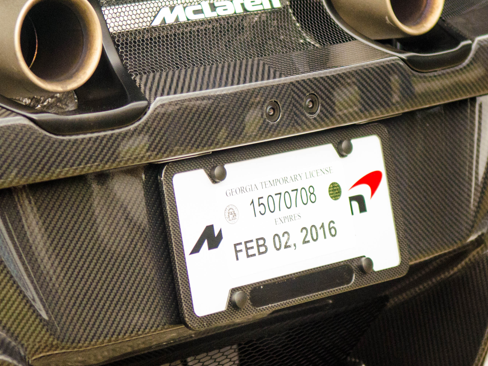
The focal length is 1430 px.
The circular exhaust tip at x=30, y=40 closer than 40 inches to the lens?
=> no
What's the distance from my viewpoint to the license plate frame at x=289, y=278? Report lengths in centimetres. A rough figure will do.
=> 155 centimetres
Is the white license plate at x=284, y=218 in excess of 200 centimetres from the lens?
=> no
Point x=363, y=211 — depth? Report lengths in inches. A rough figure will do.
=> 63 inches
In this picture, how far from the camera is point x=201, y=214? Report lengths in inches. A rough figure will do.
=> 58 inches
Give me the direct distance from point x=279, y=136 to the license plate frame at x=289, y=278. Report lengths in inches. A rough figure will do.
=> 6 inches
